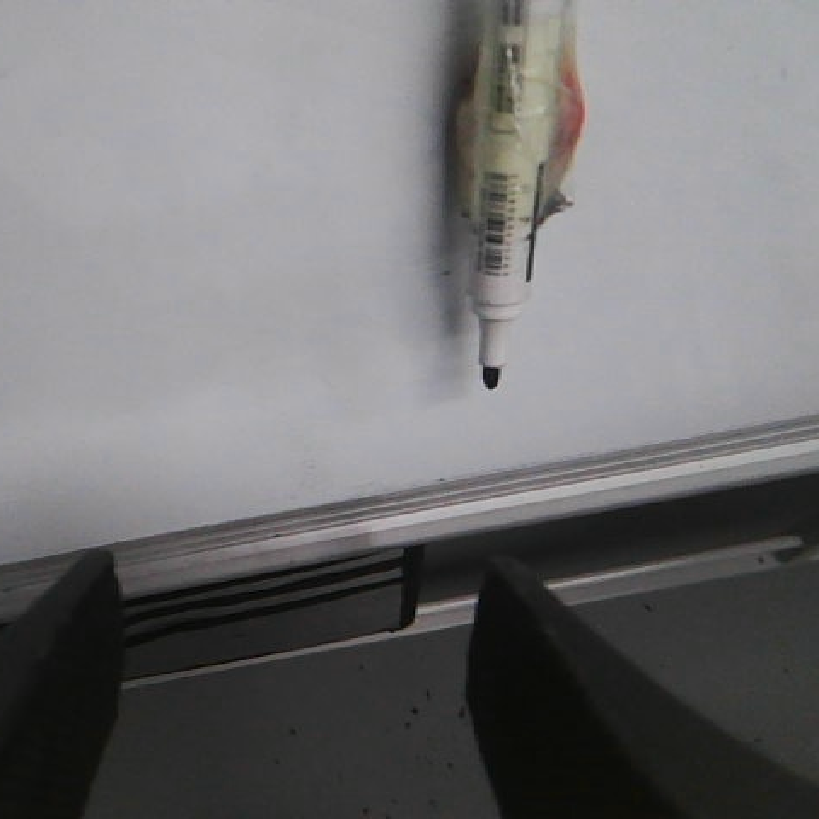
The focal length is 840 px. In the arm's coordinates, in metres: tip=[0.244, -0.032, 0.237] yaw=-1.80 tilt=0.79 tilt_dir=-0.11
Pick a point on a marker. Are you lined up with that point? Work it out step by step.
Marker: at (512, 190)
Spot straight below the gripper: (373, 748)
Offset right in the image ~ 0.041 m
Offset up in the image ~ 0.096 m
Image right, in the arm's axes = (cos(yaw), sin(yaw)) = (cos(-1.80), sin(-1.80)) = (-0.227, -0.974)
Image up, in the arm's axes = (-sin(yaw), cos(yaw)) = (0.974, -0.227)
Move = offset right * image right + offset up * image up = 0.041 * (-0.227, -0.974) + 0.096 * (0.974, -0.227) = (0.084, -0.062) m
Target = tip + move = (0.244, -0.032) + (0.084, -0.062) = (0.328, -0.094) m
Length of the move = sqrt(0.084**2 + (-0.062)**2) = 0.104 m
Lined up (within 0.02 m)? 0.104 >= 0.02, so no
